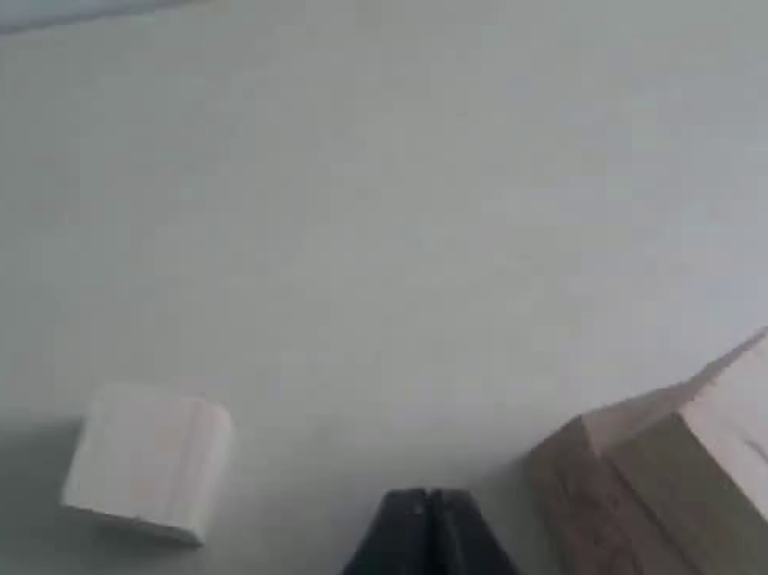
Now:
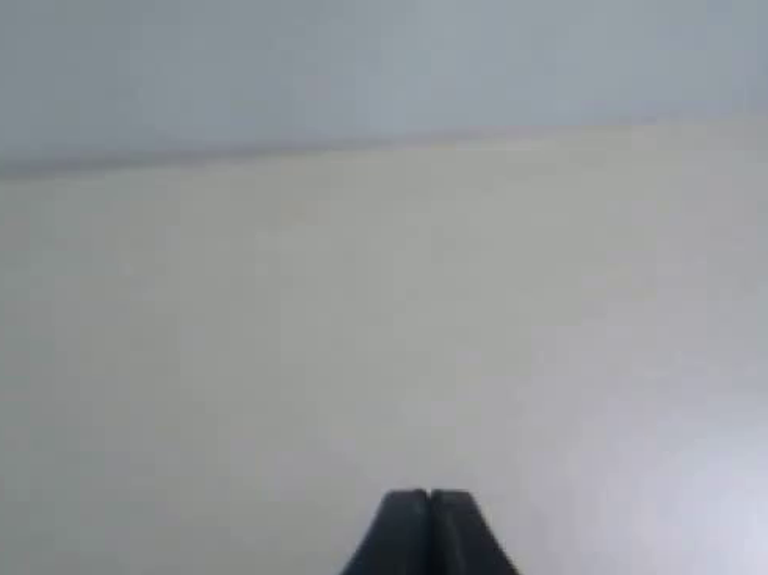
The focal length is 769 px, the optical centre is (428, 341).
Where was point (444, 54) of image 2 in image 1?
out of view
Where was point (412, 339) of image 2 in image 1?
[506, 144]
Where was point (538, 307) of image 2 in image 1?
[642, 114]
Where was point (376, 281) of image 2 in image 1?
[481, 89]
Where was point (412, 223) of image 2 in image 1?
[528, 30]
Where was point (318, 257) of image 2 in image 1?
[430, 67]
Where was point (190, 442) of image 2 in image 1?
[306, 222]
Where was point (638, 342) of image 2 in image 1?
[747, 150]
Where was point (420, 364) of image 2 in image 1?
[509, 167]
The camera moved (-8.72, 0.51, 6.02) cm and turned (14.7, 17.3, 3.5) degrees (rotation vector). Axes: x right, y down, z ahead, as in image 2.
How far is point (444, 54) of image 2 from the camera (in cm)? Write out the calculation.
Match in image 1: out of view, so can't triangulate
Depth by eye ~ 42.9 cm
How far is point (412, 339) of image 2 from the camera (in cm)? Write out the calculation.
Match in image 1: (506, 144)
Lens distortion: small
Without the rotation = (506, 144) rotated by (-14.7, -17.3, -3.5) degrees = (265, 348)
Shift in x = 265 - 412 = -147 px
Pixels from centre = 265 - 428 = -163 px
Depth = (focal length * move right - pixels from centre * move ahead) / shift = (769 * (-8.72) - (-163) * 6.02) / (-147) = (-6705.68 - (-981.26)) / (-147) = -5724.42 / (-147) = 38.9 cm
